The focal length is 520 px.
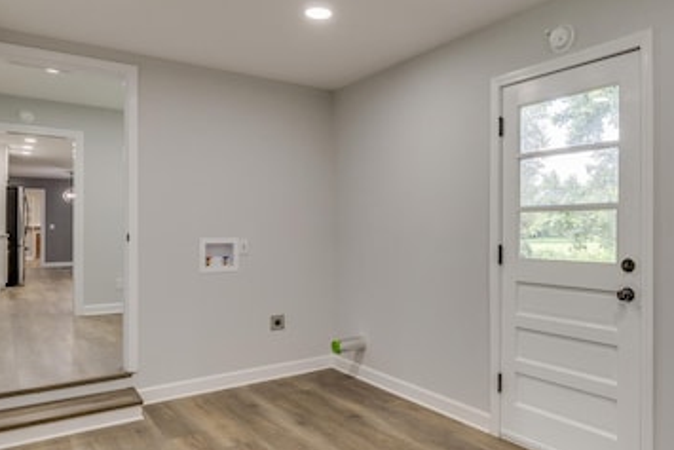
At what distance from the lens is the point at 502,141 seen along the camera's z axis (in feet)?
9.62

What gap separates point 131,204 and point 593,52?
2.99m

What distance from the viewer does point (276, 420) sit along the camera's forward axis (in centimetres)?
328

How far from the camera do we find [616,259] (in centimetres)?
232

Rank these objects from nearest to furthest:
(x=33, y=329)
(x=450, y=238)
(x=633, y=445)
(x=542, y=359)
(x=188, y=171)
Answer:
(x=633, y=445) → (x=542, y=359) → (x=450, y=238) → (x=188, y=171) → (x=33, y=329)

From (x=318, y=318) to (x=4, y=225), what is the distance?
6.80 metres

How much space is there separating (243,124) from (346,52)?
1.04 metres

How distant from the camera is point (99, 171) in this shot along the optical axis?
6.39 metres

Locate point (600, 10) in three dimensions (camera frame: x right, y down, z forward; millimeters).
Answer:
(1254, -1014, 2416)

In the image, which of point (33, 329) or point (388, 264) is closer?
point (388, 264)

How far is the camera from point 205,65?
3982 millimetres

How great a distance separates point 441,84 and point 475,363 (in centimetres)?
179

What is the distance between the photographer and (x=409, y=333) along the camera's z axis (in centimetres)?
366

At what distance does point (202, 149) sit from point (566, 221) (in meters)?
2.63

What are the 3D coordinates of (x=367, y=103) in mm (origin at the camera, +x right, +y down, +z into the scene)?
(253, -940, 4132)

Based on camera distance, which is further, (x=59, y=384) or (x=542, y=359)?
(x=59, y=384)

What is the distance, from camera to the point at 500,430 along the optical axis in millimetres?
2883

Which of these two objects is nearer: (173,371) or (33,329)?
(173,371)

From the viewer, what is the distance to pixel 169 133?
388 cm

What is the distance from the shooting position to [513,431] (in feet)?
9.23

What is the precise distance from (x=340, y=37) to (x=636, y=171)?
194 centimetres

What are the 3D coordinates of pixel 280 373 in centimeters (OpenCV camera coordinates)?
(-44, 119, 422)

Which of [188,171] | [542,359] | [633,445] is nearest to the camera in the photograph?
[633,445]
